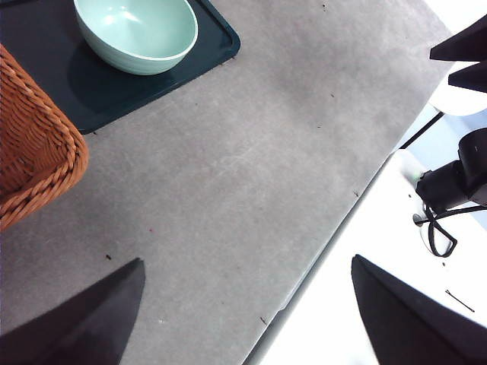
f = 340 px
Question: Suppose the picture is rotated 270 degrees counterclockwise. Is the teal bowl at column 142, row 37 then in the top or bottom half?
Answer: top

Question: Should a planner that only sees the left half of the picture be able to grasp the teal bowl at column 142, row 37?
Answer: yes

